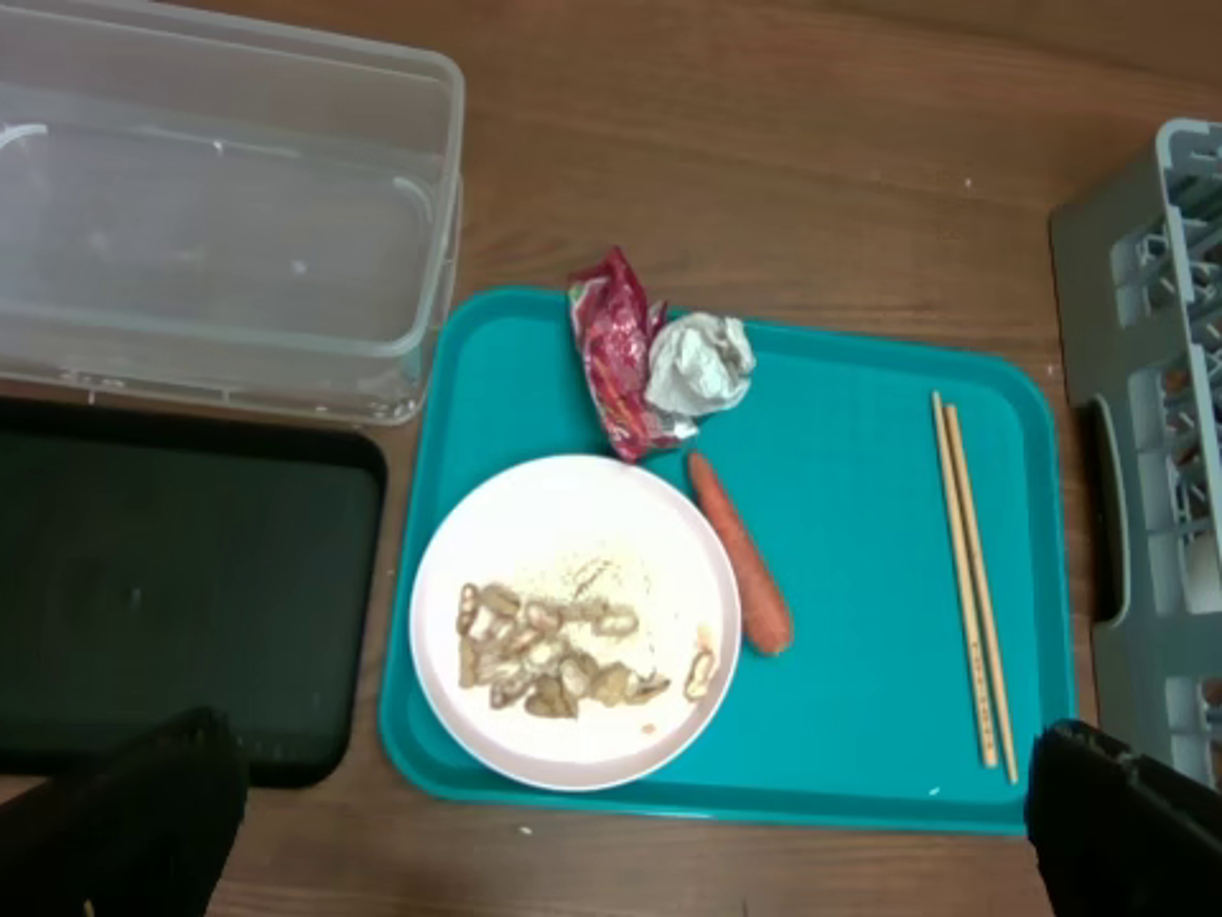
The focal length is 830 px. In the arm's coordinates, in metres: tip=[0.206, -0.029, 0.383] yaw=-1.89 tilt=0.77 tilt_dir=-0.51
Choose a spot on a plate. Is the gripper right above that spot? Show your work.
Plate: at (566, 513)
Where the gripper would land: (509, 722)
Gap right in the image ≈ 0.027 m
Gap up in the image ≈ 0.119 m
Image right, in the arm's axes = (cos(yaw), sin(yaw)) = (cos(-1.89), sin(-1.89)) = (-0.314, -0.949)
Image up, in the arm's axes = (-sin(yaw), cos(yaw)) = (0.949, -0.314)
Move = gap right × image right + gap up × image up = 0.027 × (-0.314, -0.949) + 0.119 × (0.949, -0.314) = (0.104, -0.063) m
Target = tip + move = (0.206, -0.029) + (0.104, -0.063) = (0.310, -0.092) m
Length of the move = √(0.104² + (-0.063)²) = 0.122 m
Lined up (within 0.02 m)? 0.122 ≥ 0.02, so no
